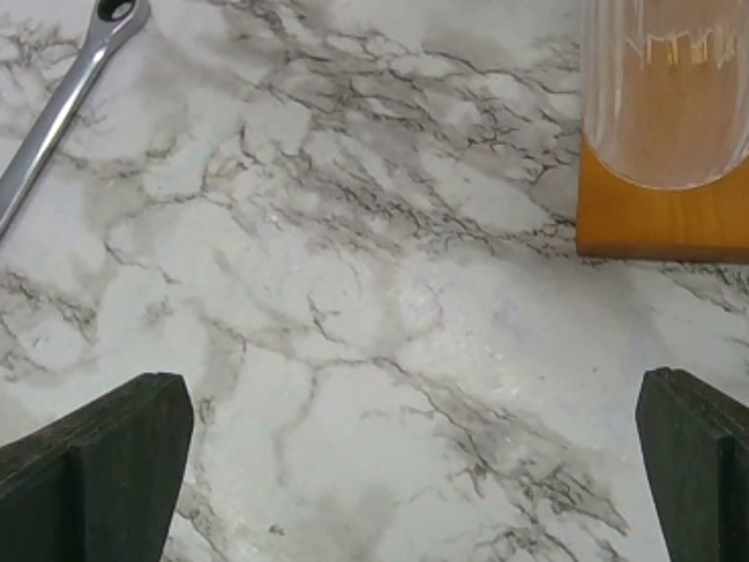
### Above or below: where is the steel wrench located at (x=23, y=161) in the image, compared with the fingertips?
Above

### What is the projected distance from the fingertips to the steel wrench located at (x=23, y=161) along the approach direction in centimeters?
26.8cm

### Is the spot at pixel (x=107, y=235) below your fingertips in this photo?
No

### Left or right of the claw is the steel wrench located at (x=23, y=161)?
Left

